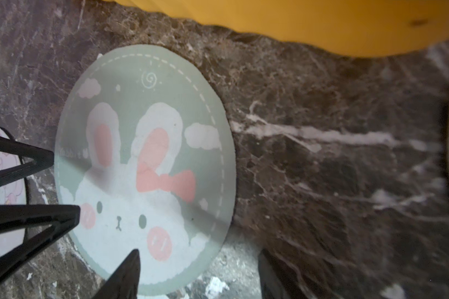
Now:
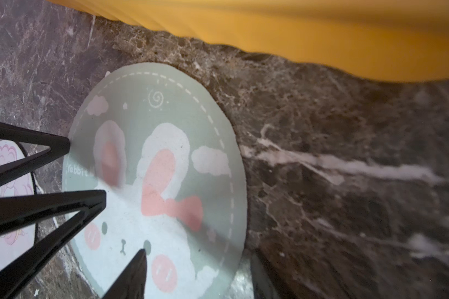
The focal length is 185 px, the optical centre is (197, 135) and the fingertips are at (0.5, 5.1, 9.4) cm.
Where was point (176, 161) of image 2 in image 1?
[170, 139]
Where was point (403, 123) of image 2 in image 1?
[371, 96]
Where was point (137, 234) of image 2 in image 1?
[132, 210]
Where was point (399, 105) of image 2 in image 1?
[368, 81]
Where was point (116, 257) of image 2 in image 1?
[112, 233]
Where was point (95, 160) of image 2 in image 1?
[88, 142]
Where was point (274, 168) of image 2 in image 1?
[261, 141]
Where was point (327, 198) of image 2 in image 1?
[306, 164]
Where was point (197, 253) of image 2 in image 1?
[190, 222]
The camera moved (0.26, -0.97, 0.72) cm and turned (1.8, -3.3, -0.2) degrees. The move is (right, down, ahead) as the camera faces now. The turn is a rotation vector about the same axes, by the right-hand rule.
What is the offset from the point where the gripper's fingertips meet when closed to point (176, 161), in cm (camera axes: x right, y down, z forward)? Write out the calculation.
Match in image 1: (170, 139)
Lens distortion: small
Corrected for the turn = (170, 139) rotated by (-1.8, 3.3, 0.2) degrees = (181, 145)
Disparity in y = 145 − 161 = -16 px
Pixels from centre = 145 − 135 = 10 px
Depth = (focal length × move down − pixels from centre × move ahead) ÷ disparity = (185 × (-0.97) − 10 × 0.72) ÷ (-16) = (-179.45 − 7.2) ÷ (-16) = -186.65 ÷ (-16) = 11.7 cm
Right of the camera = (x − centre x) × depth ÷ focal length = (176 − 197) × 11.7 ÷ 185 = -1.3 cm
Down from the camera = (y − centre y) × depth ÷ focal length = (161 − 135) × 11.7 ÷ 185 = 1.6 cm
Offset = (right, down, depth) − fingertips = (-1.3, 1.6, 11.7) − (0.5, 5.1, 9.4) = (-1.8, -3.5, 2.3) cm
Would the fingertips close on that exact spot? no
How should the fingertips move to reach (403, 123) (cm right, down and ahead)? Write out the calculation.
Match in image 1: (371, 96)
Lens distortion: small
Corrected for the turn = (371, 96) rotated by (-1.8, 3.3, 0.2) degrees = (391, 101)
Disparity in y = 101 − 123 = -22 px
Pixels from centre = 101 − 135 = -34 px
Depth = (focal length × move down − pixels from centre × move ahead) ÷ disparity = (185 × (-0.97) − (-34) × 0.72) ÷ (-22) = (-179.45 − (-24.48)) ÷ (-22) = -154.97 ÷ (-22) = 7.0 cm
Right of the camera = (x − centre x) × depth ÷ focal length = (403 − 197) × 7.0 ÷ 185 = 7.8 cm
Down from the camera = (y − centre y) × depth ÷ focal length = (123 − 135) × 7.0 ÷ 185 = -0.5 cm
Offset = (right, down, depth) − fingertips = (7.8, -0.5, 7.0) − (0.5, 5.1, 9.4) = (7.3, -5.6, -2.4) cm
Would the fingertips close on that exact spot? no
